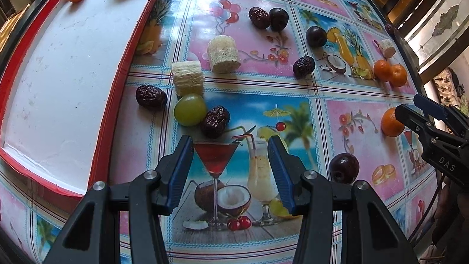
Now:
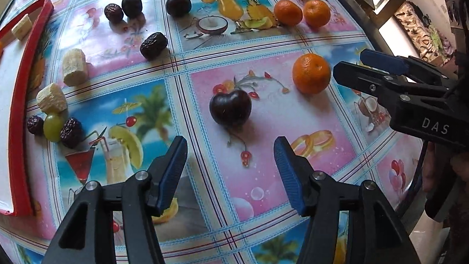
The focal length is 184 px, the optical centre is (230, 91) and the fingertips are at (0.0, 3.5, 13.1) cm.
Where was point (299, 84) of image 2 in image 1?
[384, 129]
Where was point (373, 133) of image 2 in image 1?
[414, 175]
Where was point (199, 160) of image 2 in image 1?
[327, 171]
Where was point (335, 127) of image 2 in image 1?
[396, 165]
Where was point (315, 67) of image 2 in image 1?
[395, 120]
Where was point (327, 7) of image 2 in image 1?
[405, 73]
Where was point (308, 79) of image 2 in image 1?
[391, 126]
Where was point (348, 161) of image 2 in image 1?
[399, 190]
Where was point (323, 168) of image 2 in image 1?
[386, 191]
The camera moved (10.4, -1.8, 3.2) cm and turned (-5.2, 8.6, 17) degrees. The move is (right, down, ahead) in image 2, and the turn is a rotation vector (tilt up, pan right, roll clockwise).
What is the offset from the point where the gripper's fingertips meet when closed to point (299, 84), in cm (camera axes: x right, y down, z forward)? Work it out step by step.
Same point in image 1: (384, 129)
Lens distortion: too large to triangulate
Depth by eye ≈ 15.3 cm
Right of the camera ≈ 6.0 cm
Down from the camera ≈ -0.6 cm
From the fingertips = (right, down, depth) - fingertips = (6.0, -0.6, 15.3) - (0.0, 3.5, 13.1) = (6.0, -4.1, 2.2) cm
Between the fingers? no
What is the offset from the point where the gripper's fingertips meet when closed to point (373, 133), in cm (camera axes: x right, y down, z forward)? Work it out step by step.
Same point in image 1: (414, 175)
Lens distortion: too large to triangulate
Depth by eye ≈ 15.2 cm
Right of the camera ≈ 15.6 cm
Down from the camera ≈ 4.5 cm
From the fingertips = (right, down, depth) - fingertips = (15.6, 4.5, 15.2) - (0.0, 3.5, 13.1) = (15.6, 1.0, 2.1) cm
Between the fingers? no
